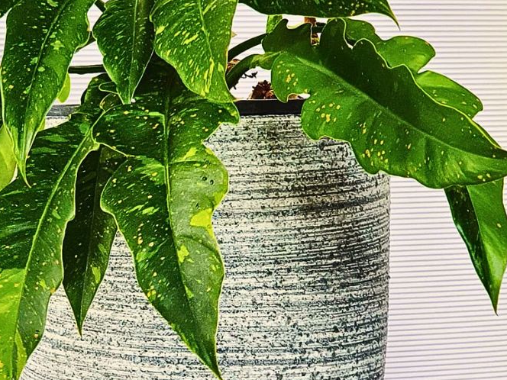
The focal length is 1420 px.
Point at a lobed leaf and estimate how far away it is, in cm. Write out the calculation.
Pixel: (169, 202)
Endpoints: (153, 69), (208, 367)
Size in the image = sqrt((208 - 153)^2 + (367 - 69)^2) = 303 px
Real size ≈ 16.0 cm
Depth = focal length * real size / size in the image = 1420 * 16.0 / 303 = 75.0 cm
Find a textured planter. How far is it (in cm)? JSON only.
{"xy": [271, 364], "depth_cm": 82.5}
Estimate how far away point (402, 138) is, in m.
0.747
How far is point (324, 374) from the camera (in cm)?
83.7
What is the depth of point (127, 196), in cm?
75.6
